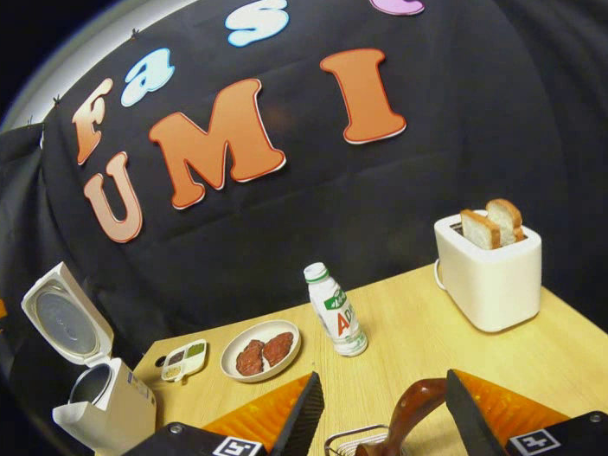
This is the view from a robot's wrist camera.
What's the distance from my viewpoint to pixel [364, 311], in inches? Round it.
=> Roughly 23 in from the viewpoint.
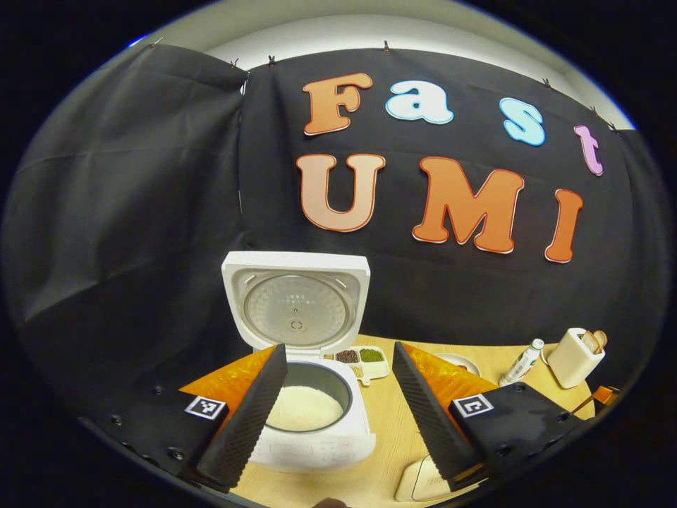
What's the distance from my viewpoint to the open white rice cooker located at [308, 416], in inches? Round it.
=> Roughly 14 in from the viewpoint.
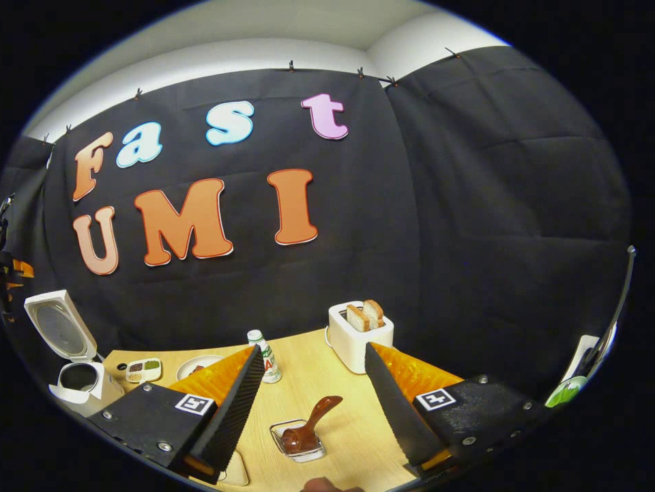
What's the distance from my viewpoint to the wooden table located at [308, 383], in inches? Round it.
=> Roughly 19 in from the viewpoint.
